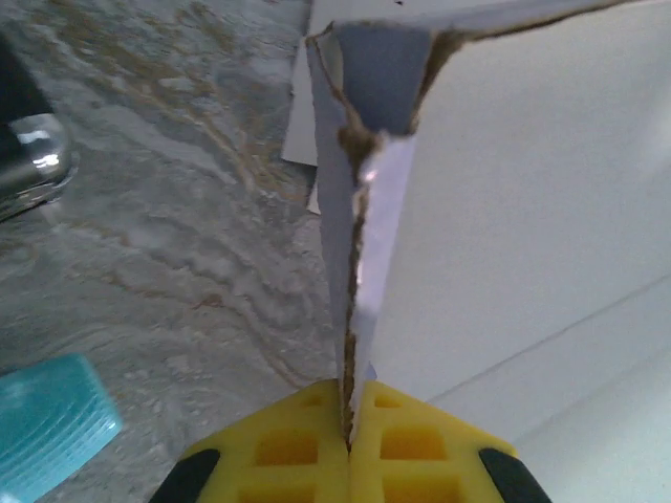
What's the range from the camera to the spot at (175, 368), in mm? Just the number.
198
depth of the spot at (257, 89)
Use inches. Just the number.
9
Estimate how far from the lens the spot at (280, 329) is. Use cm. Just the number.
23
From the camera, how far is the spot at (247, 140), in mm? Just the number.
233
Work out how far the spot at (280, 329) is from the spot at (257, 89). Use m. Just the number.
0.14
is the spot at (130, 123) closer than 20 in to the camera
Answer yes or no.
Yes
